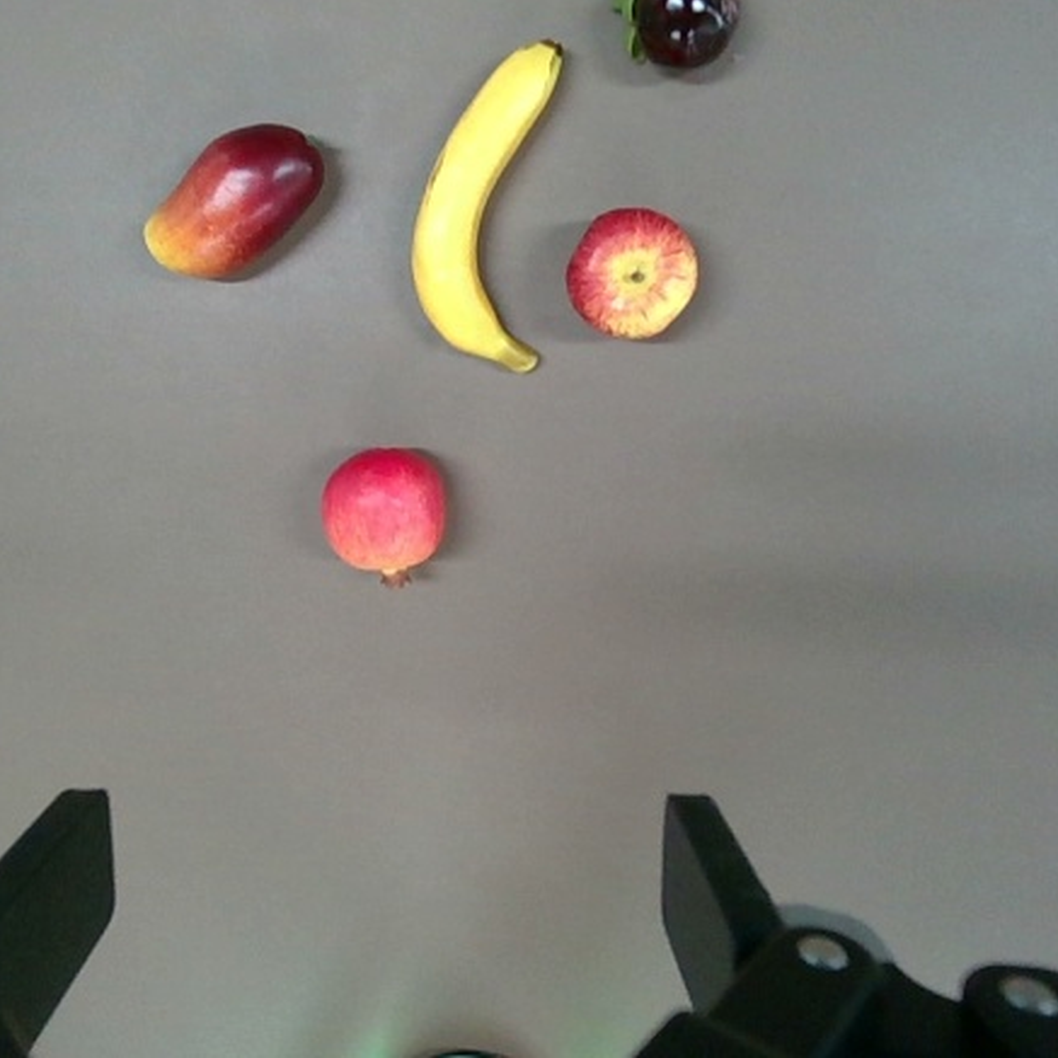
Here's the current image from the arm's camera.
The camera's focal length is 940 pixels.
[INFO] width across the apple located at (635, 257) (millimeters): 69
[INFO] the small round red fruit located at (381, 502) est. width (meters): 0.077
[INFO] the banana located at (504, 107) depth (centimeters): 53.8
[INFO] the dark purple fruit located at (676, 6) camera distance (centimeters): 50.3
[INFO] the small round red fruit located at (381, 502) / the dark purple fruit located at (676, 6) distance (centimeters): 32.0
